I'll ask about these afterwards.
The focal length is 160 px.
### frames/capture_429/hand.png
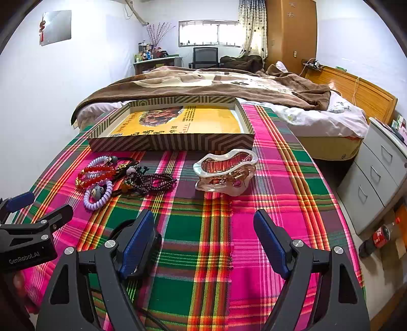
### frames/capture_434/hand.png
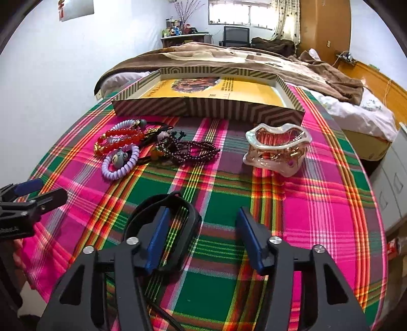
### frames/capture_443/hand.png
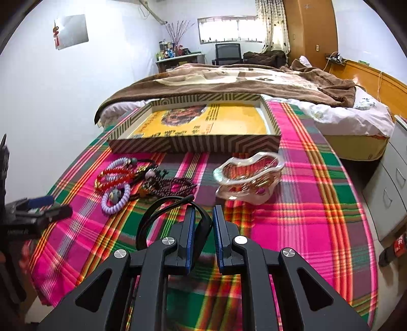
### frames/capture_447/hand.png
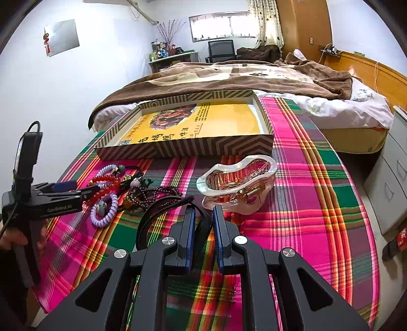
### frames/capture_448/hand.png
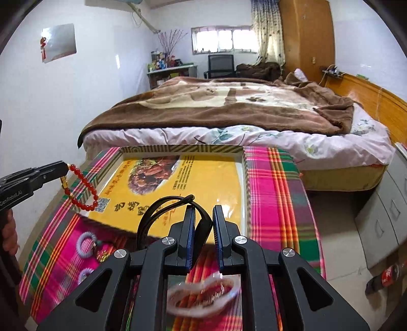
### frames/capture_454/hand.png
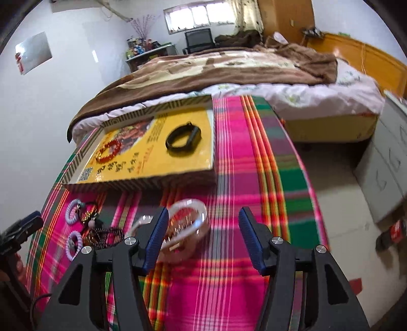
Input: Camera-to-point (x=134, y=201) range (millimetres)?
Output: 215
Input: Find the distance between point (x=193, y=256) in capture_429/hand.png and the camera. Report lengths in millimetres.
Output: 135
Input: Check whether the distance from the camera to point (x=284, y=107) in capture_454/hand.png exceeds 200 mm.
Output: yes
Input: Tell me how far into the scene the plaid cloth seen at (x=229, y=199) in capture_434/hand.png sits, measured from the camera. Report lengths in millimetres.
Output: 138
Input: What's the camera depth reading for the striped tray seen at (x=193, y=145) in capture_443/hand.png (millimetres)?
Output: 248
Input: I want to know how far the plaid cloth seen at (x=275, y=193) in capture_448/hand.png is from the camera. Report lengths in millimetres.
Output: 272
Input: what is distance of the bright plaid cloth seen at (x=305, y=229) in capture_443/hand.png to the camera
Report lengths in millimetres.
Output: 135
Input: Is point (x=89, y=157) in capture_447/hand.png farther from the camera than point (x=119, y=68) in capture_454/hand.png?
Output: no
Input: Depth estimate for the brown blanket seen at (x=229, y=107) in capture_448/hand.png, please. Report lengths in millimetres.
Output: 790
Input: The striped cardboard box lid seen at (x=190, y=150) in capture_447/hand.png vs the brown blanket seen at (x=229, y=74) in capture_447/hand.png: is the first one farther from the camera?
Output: no
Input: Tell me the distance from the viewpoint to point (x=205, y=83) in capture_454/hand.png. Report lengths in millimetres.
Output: 606
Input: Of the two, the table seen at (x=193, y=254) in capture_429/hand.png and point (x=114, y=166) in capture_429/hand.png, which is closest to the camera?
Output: table seen at (x=193, y=254) in capture_429/hand.png
